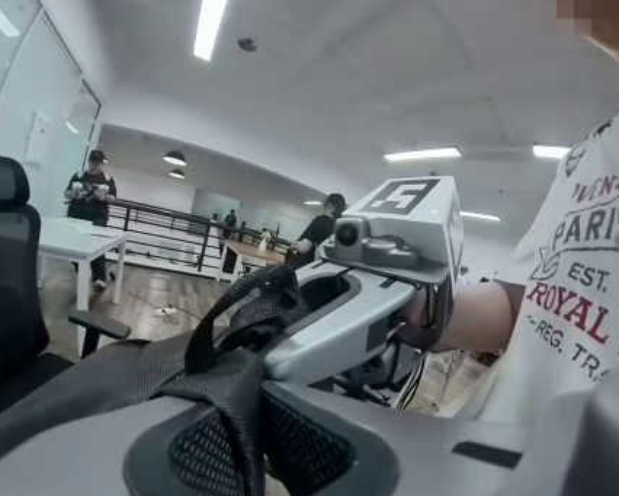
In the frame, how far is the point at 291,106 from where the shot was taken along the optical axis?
349.7 centimetres

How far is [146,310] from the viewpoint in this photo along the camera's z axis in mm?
1745

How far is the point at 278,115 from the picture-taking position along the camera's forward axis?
3469 mm

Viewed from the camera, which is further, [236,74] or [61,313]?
[236,74]

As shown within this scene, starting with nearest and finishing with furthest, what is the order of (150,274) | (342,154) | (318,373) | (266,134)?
(318,373)
(150,274)
(266,134)
(342,154)

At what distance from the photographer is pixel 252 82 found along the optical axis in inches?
121.14

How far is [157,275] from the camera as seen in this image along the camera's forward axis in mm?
2737

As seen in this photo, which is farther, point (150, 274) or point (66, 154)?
point (150, 274)

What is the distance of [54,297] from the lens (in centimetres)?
113.3

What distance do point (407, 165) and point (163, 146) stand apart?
495.1 cm

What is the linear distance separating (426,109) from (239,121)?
288.4 centimetres

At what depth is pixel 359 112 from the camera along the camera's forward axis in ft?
11.741

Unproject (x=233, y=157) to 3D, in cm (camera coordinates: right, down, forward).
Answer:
(-119.0, -151.9, 337.6)

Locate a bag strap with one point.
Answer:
(233, 389)

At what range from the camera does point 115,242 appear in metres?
1.228

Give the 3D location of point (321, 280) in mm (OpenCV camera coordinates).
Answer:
(9, 23, 161)

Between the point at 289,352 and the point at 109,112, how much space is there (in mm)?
4120

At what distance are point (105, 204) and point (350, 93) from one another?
3.795 m
